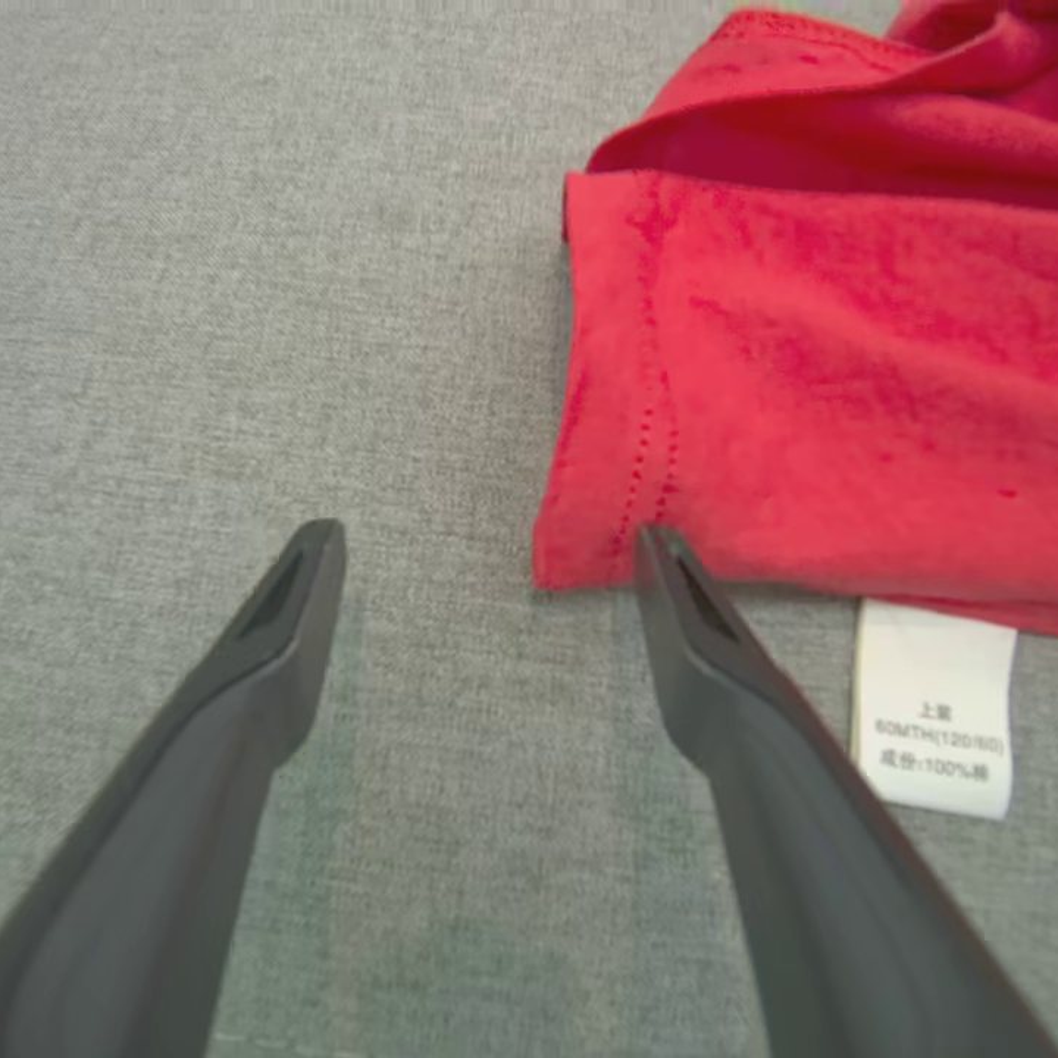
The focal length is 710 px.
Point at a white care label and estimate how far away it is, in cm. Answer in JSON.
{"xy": [927, 739], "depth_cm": 11.5}
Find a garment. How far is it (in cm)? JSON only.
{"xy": [967, 387], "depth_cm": 10.8}
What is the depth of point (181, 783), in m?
0.07
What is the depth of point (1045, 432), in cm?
10.6
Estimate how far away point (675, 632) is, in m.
0.09
